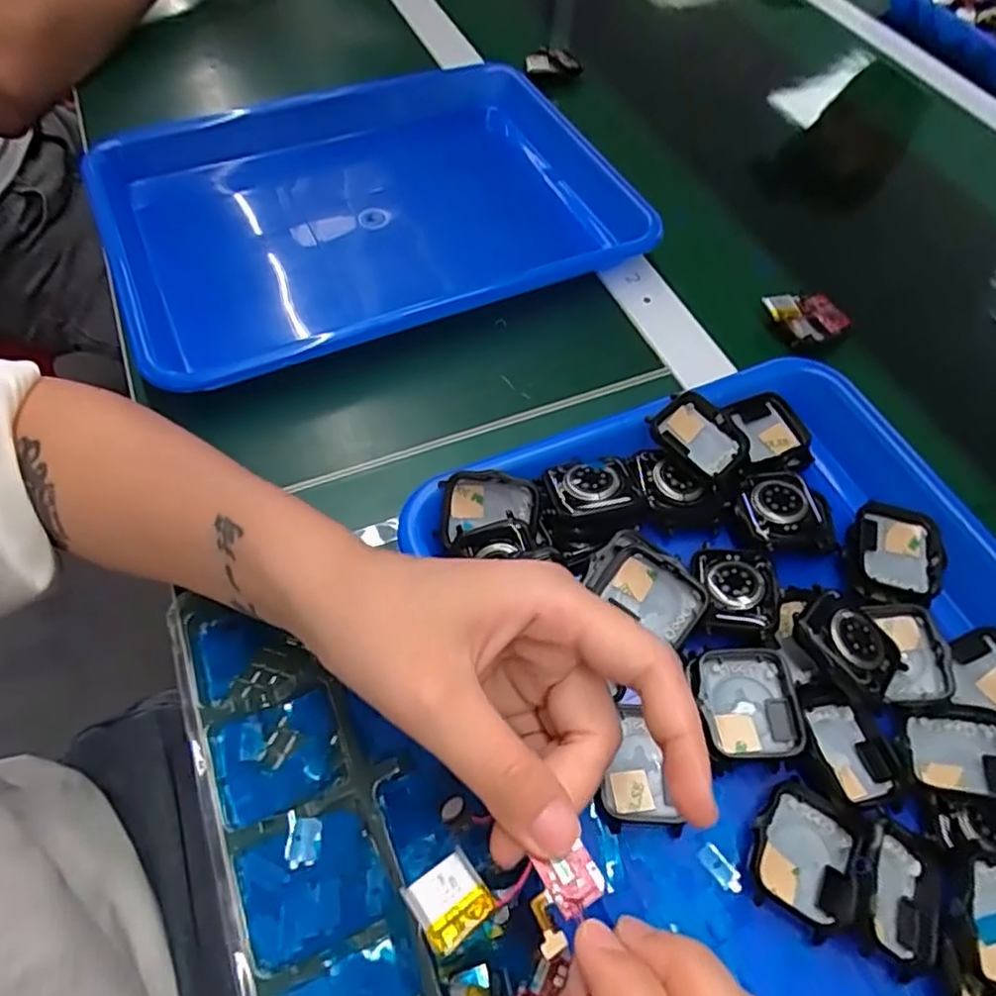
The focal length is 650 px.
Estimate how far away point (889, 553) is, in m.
0.29
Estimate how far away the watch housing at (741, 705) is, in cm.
25.7
